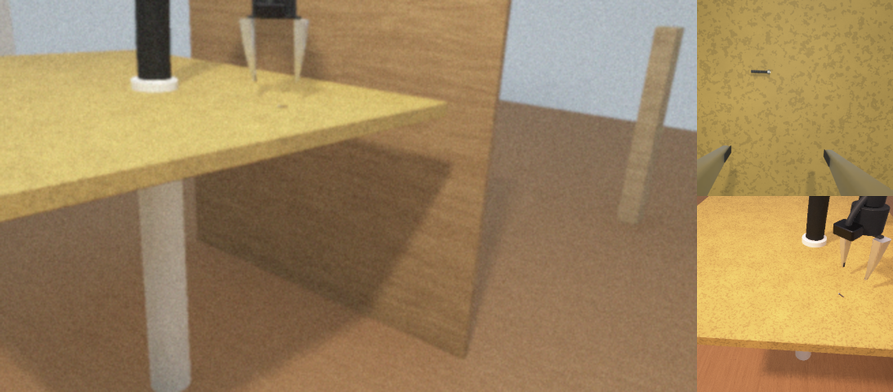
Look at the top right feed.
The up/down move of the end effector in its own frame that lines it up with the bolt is 6.2 cm up.
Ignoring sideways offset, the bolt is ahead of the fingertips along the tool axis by 3.5 cm.
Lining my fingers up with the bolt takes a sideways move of 1.6 cm to the left.
